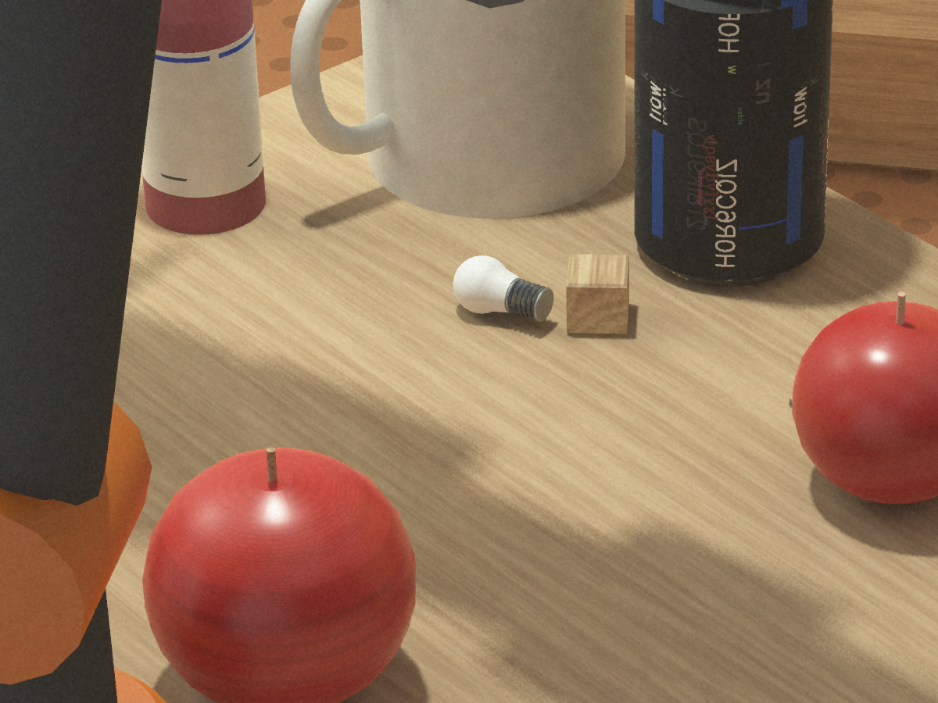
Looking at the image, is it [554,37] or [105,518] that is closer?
[105,518]

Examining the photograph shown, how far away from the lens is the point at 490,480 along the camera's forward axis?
108.5 cm

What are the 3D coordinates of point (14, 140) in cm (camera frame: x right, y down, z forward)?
(-10.4, -4.8, 80.4)

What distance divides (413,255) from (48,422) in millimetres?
357

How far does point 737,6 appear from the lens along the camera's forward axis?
3.640 feet

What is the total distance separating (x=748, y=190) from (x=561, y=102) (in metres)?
0.084

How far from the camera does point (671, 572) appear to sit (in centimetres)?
104.3

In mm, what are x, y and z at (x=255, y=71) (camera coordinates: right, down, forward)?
(-73, -95, 1193)

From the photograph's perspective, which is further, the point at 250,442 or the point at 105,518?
the point at 250,442

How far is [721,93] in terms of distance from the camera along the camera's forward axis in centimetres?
112.5

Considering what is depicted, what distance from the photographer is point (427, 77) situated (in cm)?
118.9

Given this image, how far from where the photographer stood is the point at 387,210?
1219 mm

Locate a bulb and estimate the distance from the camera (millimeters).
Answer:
[499, 290], 1150 millimeters

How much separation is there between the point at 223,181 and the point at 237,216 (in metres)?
0.016

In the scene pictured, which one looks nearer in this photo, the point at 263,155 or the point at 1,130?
the point at 1,130

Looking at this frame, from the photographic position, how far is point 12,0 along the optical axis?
78.4cm

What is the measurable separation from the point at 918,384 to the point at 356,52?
1.610 metres

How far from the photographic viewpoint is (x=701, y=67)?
1.122 metres
